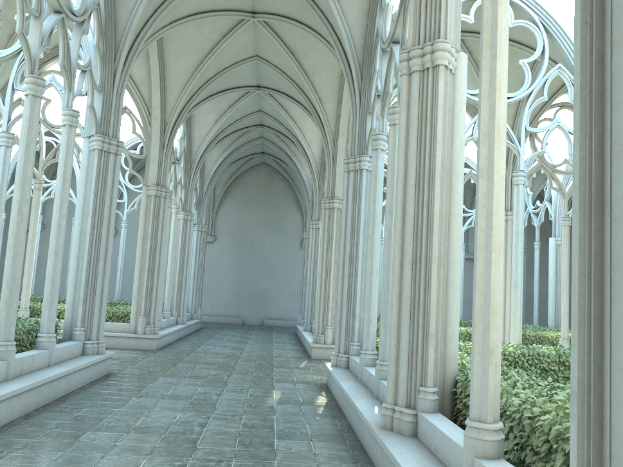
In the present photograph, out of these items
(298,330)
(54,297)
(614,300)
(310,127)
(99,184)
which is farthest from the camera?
(298,330)

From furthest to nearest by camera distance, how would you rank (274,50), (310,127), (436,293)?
(310,127)
(274,50)
(436,293)

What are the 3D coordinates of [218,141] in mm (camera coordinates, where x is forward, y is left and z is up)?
(20194, 3299, 3255)

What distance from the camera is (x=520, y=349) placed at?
9.20m

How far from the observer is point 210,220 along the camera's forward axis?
2704 centimetres

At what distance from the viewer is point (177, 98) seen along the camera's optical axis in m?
14.4

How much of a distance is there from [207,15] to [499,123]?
373 inches

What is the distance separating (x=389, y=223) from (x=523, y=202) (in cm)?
437

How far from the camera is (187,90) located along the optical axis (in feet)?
46.8

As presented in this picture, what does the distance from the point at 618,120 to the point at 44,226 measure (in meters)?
28.1

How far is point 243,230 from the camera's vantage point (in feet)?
89.6

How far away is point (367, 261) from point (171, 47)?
827cm

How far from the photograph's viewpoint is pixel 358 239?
991 centimetres

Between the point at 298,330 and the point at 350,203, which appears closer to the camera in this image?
the point at 350,203

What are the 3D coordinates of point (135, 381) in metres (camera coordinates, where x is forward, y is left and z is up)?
(9.26, 2.84, -2.41)

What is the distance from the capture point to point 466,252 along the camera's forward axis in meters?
27.8

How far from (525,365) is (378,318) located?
13.0 m

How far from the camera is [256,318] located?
2694 centimetres

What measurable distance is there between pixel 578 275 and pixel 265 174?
2597 cm

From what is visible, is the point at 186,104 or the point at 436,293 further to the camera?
the point at 186,104

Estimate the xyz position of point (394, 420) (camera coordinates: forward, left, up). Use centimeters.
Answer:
(528, -77, -173)

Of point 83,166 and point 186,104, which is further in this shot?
point 186,104

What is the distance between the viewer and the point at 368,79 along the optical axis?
10.1 m
